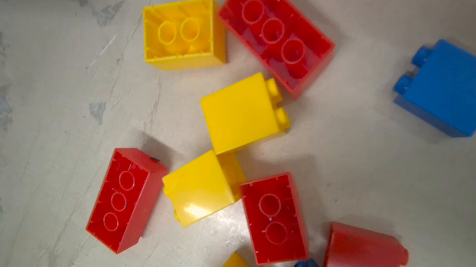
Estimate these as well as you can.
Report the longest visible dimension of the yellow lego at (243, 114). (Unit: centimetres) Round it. 5 cm.
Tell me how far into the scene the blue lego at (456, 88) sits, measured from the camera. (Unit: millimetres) 117 mm.
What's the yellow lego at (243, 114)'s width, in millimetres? 32 mm.
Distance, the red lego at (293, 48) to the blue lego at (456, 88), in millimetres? 87 mm.
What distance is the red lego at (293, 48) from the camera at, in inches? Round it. 5 in.
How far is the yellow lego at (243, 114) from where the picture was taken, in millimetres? 128 mm.
